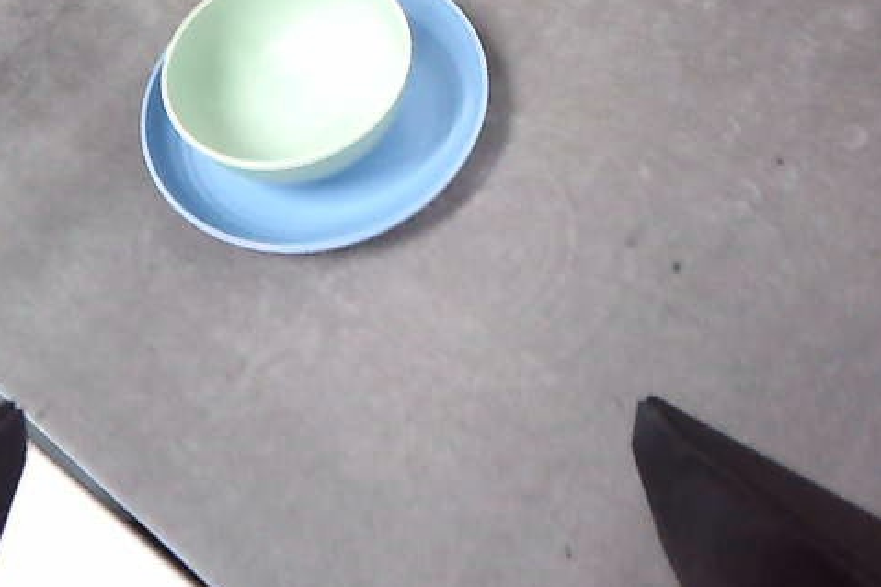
To center on the green bowl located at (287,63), the arm must translate left.
Ignoring sideways offset, the blue plate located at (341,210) is ahead of the fingertips along the gripper's pointing direction by 32 centimeters.
Ignoring sideways offset, the green bowl is ahead of the fingertips along the gripper's pointing direction by 39 centimeters.
